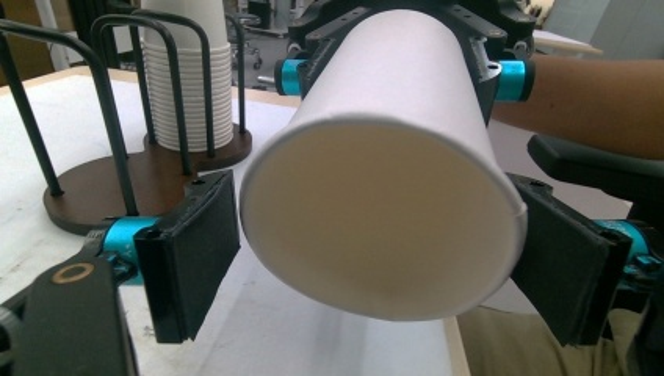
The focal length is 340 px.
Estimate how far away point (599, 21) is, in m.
2.828
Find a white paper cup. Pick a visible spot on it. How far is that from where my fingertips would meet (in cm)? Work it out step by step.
Where the fingertips would meet: at (361, 210), depth ≈ 11.4 cm
White paper cup: at (384, 207), depth ≈ 8.9 cm
Ahead = object depth - fingertip depth = 8.9 - 11.4 = -2.5 cm
Right of the fingertips ≈ 0.4 cm
Down from the fingertips ≈ -0.2 cm
Straight-line distance = √(ahead² + right² + down²) = √((-2.5)² + 0.4² + (-0.2)²) = 2.5 cm
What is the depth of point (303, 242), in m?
0.101
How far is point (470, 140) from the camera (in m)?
0.079
